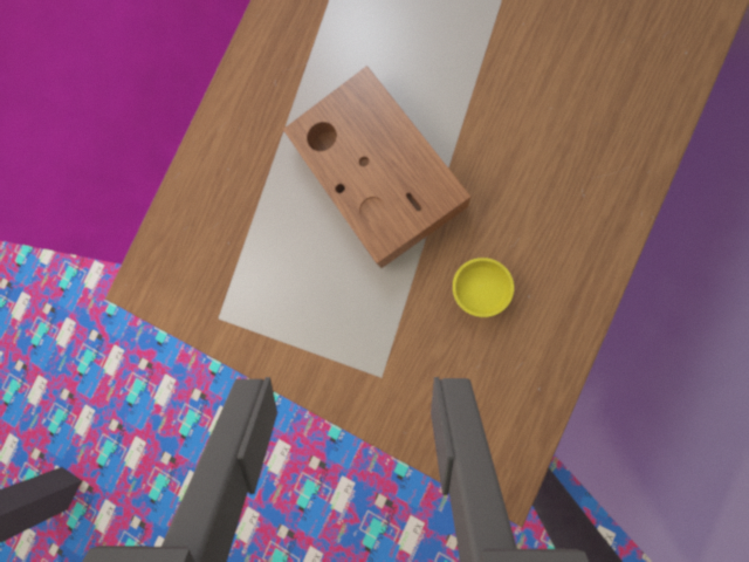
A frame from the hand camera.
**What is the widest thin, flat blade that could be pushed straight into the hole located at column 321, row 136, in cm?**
4

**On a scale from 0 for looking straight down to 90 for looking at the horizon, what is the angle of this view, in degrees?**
12

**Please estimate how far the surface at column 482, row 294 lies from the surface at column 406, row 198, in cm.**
13

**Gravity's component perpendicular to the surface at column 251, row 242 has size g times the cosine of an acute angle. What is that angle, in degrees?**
1

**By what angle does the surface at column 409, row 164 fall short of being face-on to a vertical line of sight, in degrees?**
0

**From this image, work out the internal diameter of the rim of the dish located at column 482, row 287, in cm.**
6

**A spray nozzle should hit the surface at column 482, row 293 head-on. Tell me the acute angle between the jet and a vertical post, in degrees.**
0

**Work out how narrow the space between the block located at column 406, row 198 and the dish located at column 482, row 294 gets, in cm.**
5

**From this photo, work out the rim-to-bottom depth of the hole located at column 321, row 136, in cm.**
2

